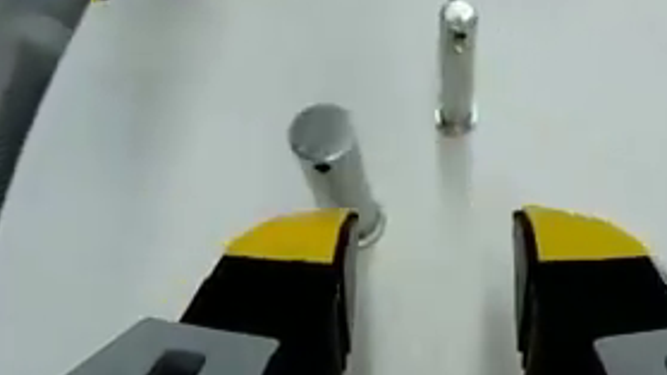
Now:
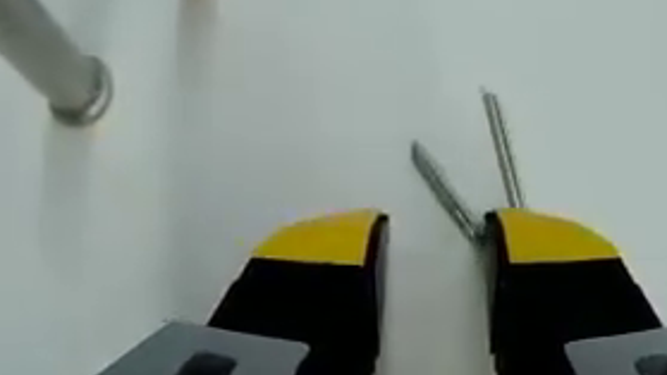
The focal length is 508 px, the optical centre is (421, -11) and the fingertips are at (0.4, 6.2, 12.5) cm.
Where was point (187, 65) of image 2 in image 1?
[452, 198]
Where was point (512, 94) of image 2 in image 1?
out of view
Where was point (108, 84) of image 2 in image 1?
[383, 214]
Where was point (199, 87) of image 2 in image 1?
[466, 215]
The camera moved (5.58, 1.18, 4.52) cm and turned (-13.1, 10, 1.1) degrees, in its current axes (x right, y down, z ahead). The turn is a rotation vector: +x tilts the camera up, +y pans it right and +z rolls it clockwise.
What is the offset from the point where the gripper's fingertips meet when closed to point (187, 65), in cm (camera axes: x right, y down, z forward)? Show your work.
In image 1: (452, 198)
Lens distortion: too large to triangulate
Depth ~ 15.1 cm
Right of the camera ~ -7.6 cm
Down from the camera ~ 2.5 cm
Offset = (right, down, depth) - fingertips = (-7.6, 2.5, 15.1) - (0.4, 6.2, 12.5) = (-8.0, -3.7, 2.6) cm
Between the fingers? no
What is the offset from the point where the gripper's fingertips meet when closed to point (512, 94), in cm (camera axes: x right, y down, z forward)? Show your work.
In image 1: out of view, so can't triangulate
Depth ~ 15.7 cm
Right of the camera = (x - centre x) * depth / focal length = (512 - 421) * 15.7 / 508 = 2.8 cm
Down from the camera = (y - centre y) * depth / focal length = (94 - (-11)) * 15.7 / 508 = 3.2 cm
Offset = (right, down, depth) - fingertips = (2.8, 3.2, 15.7) - (0.4, 6.2, 12.5) = (2.4, -3.0, 3.2) cm
Between the fingers? no
